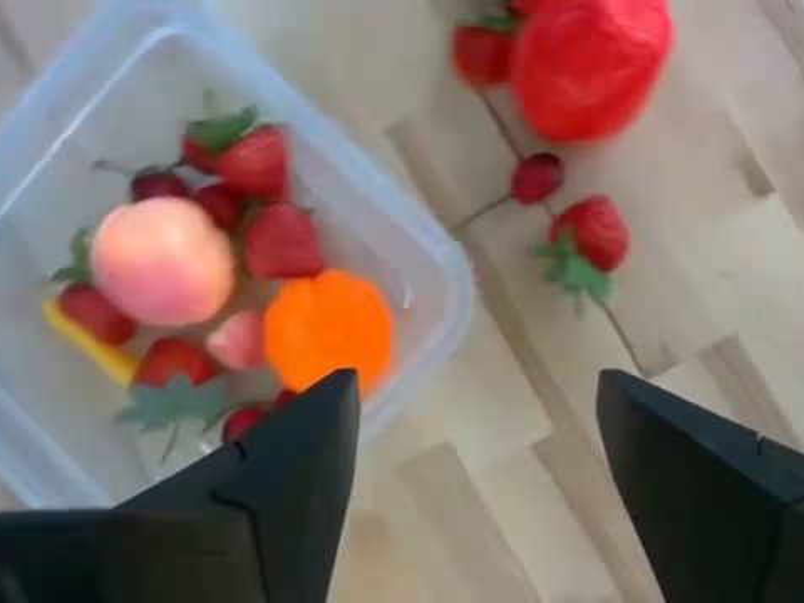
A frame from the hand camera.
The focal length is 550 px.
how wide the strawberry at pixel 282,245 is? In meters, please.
I'd put it at 0.030 m.
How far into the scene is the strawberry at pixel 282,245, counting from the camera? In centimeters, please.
22.0 cm or so.
